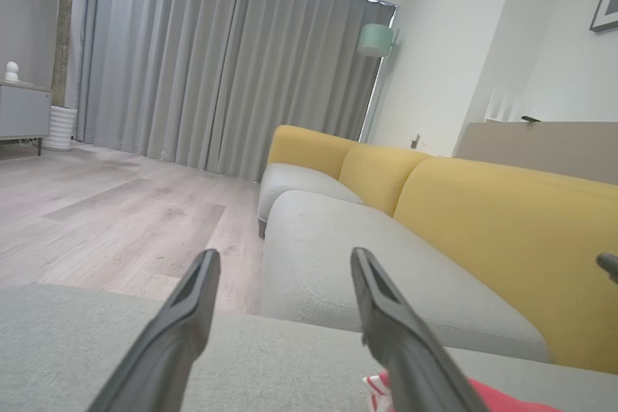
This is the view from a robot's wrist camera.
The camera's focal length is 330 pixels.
1. Viewed from the camera, which direction does the plant located at column 62, row 48 move if it trades places with the teal lamp located at column 378, row 44: right or left?
a. left
b. right
b. right
2. Scanning the image like a line of Arabic text, which would you come to first, the teal lamp located at column 378, row 44 or the plant located at column 62, row 48?
a. the plant
b. the teal lamp
b. the teal lamp
